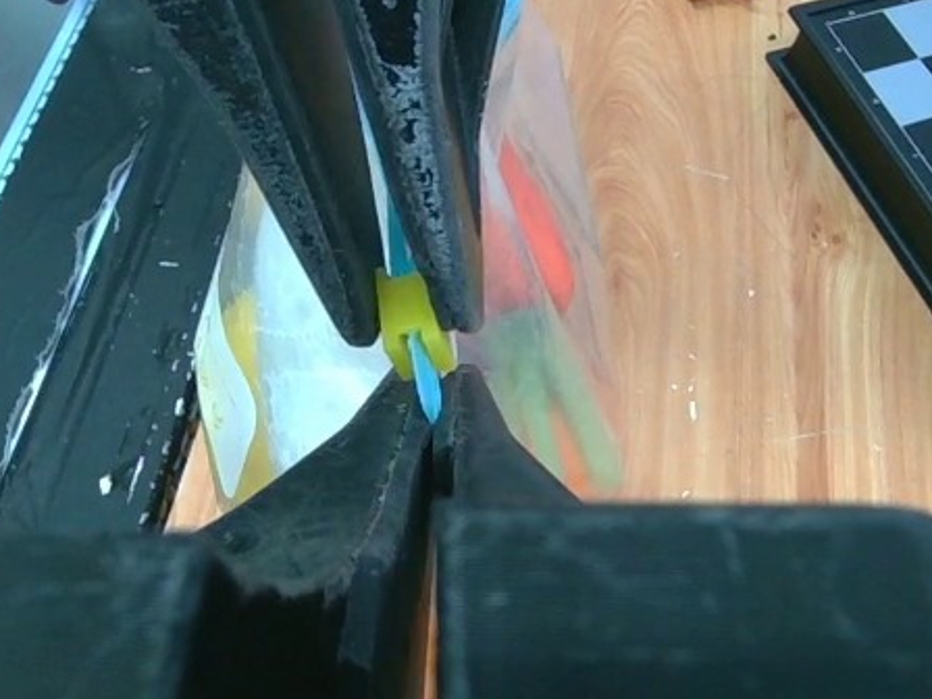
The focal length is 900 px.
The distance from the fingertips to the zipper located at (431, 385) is 2.4cm.
